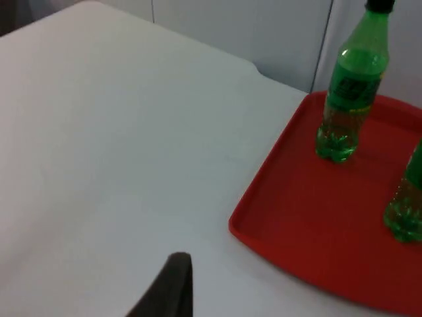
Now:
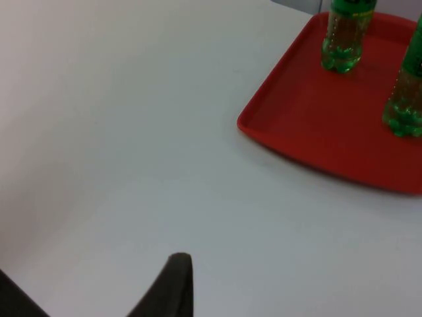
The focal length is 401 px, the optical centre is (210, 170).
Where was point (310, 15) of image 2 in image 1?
[304, 93]
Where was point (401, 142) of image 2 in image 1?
[403, 250]
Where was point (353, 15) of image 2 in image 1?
[350, 111]
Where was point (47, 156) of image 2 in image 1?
[18, 262]
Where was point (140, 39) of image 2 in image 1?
[127, 116]
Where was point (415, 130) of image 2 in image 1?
[416, 237]
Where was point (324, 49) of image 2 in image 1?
[319, 137]
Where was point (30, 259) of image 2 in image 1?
out of view
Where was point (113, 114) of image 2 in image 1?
[94, 208]
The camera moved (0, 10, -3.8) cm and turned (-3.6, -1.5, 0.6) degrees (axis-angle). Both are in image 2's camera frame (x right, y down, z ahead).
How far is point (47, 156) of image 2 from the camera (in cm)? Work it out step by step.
In image 1: (18, 262)
Lens distortion: small
With the camera's turn undone = (18, 262) rotated by (3.6, 1.5, -0.6) degrees = (34, 237)
Disparity in y = 237 - 156 = 81 px
Pixels from centre = 237 - 170 = 67 px
Depth = (focal length * move down - pixels from centre * move ahead) / disparity = (401 * 10 - 67 * (-3.8)) / 81 = (4010 - (-254.6)) / 81 = 4264.6 / 81 = 52.6 cm
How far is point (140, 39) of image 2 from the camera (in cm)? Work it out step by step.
In image 1: (127, 116)
Lens distortion: small
With the camera's turn undone = (127, 116) rotated by (3.6, 1.5, -0.6) degrees = (136, 91)
Disparity in y = 91 - 39 = 52 px
Pixels from centre = 91 - 170 = -79 px
Depth = (focal length * move down - pixels from centre * move ahead) / disparity = (401 * 10 - (-79) * (-3.8)) / 52 = (4010 - 300.2) / 52 = 3709.8 / 52 = 71.3 cm
